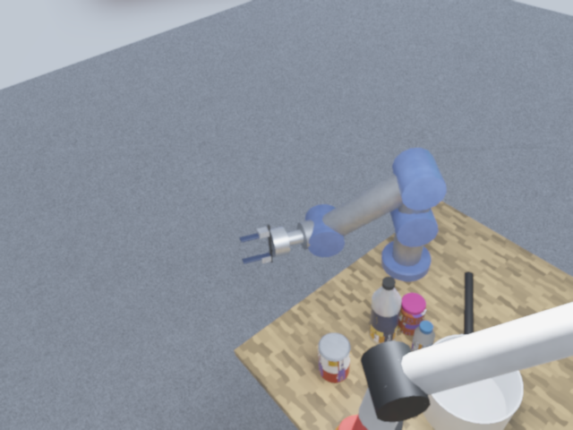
I need the actual distance from point (72, 395) to the bottle seen at (423, 336), not the on-screen one. (Unit: inches)
Answer:
A straight line from point (72, 395) to the bottle seen at (423, 336) would be 65.8 in long.
Compute the depth of point (528, 423) in camera coordinates. (Unit: inches)
Answer:
From where the picture was taken, point (528, 423) is about 40.9 in away.
What's the z-distance of the can seen at (334, 357) from the camera, in inches?
Answer:
The depth of the can seen at (334, 357) is 41.9 in.
Compute the depth of the bottle seen at (423, 336) in camera coordinates. (Unit: inches)
Answer:
In this image, the depth of the bottle seen at (423, 336) is roughly 43.7 in.
How far from the jar seen at (411, 313) is the can seen at (334, 357), in inches?
Answer:
The distance of the can seen at (334, 357) from the jar seen at (411, 313) is about 9.0 in.
Range to the jar seen at (411, 313), in inches?
Answer:
The scene depth at the jar seen at (411, 313) is 45.2 in.
